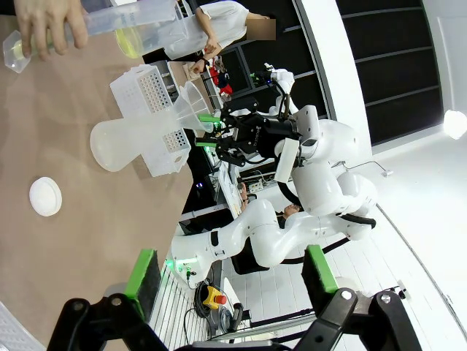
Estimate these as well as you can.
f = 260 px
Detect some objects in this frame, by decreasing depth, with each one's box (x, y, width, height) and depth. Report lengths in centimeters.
1. white plastic basket: [110, 65, 81, 112]; 57.5 cm
2. clear plastic funnel: [90, 110, 90, 62]; 45.6 cm
3. white round lid: [29, 177, 33, 39]; 30.0 cm

